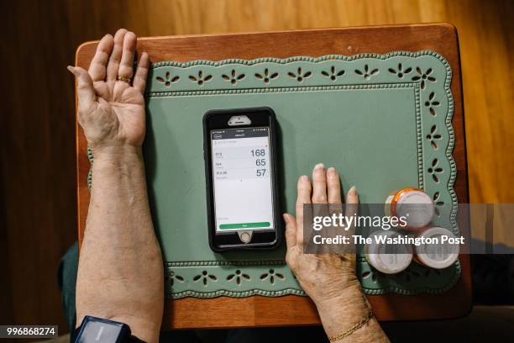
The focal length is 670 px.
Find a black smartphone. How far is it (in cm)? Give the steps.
Pixel: (242, 179)
Edges: (238, 108), (245, 248)
Size in the image = sqrt((245 - 238)^2 + (248 - 108)^2) = 140 px
Physical size ≈ 15.4 cm
Depth = focal length * physical size / size in the image = 670 * 15.4 / 140 = 73.7 cm
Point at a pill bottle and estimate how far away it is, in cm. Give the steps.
Pixel: (387, 254)
Edges: (366, 244), (410, 263)
Size in the image = sqrt((410 - 366)^2 + (263 - 244)^2) = 48 px
Physical size ≈ 5.0 cm
Depth = focal length * physical size / size in the image = 670 * 5.0 / 48 = 69.8 cm
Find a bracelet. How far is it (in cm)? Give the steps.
Pixel: (354, 327)
Edges: (331, 341), (374, 313)
Size in the image = sqrt((374 - 331)^2 + (341 - 313)^2) = 51 px
Physical size ≈ 5.5 cm
Depth = focal length * physical size / size in the image = 670 * 5.5 / 51 = 72.3 cm
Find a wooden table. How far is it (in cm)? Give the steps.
Pixel: (304, 47)
Edges: (297, 30), (317, 323)
Size in the image = sqrt((317 - 297)^2 + (323 - 30)^2) = 294 px
Physical size ≈ 32.7 cm
Depth = focal length * physical size / size in the image = 670 * 32.7 / 294 = 74.5 cm
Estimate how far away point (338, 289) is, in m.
0.718
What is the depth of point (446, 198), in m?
0.736
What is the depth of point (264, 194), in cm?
73.8
